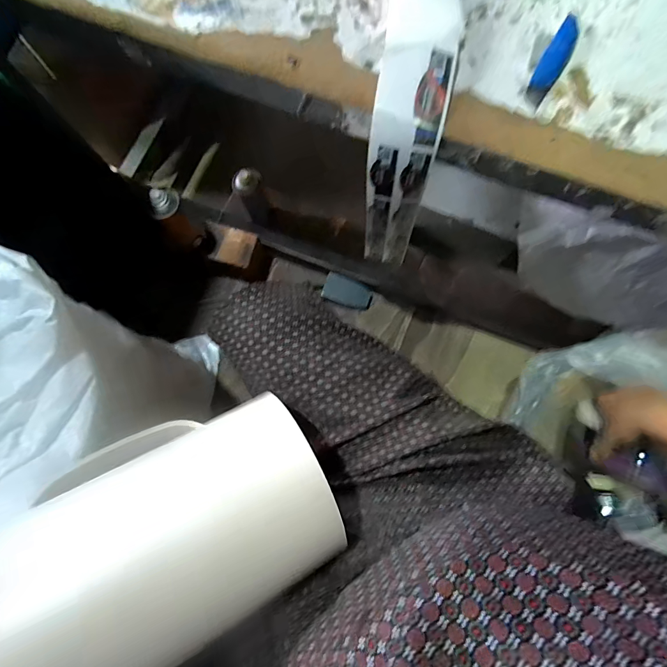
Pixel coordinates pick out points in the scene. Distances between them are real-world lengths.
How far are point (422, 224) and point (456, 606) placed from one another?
0.826m

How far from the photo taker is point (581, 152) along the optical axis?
346 millimetres

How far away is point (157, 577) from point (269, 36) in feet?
1.983

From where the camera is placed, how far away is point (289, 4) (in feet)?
1.250

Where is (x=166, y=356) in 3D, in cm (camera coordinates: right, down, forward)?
(-31.2, 4.2, 70.5)

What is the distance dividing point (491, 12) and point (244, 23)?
0.839ft

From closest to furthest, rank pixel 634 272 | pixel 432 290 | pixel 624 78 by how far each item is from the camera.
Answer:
pixel 624 78
pixel 634 272
pixel 432 290

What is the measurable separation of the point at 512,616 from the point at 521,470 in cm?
20.8

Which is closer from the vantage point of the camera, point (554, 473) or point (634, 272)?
point (554, 473)

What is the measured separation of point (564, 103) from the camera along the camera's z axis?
1.156 ft

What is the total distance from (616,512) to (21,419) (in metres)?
0.787

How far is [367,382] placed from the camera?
0.410 metres

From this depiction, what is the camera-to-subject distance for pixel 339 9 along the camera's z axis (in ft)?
1.250

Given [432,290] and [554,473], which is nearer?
[554,473]

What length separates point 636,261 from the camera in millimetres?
611

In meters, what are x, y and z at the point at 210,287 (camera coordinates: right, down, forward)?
(-0.315, -0.119, 0.965)

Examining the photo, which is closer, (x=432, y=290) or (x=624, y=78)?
(x=624, y=78)

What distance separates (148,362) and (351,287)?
453 millimetres

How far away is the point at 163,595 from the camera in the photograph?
441 millimetres

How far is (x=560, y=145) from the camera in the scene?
35.0cm

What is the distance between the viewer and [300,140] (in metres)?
0.862

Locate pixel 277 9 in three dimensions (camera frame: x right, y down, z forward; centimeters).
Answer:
(-5.8, -33.7, 38.1)

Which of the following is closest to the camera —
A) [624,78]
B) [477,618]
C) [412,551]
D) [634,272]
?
[477,618]
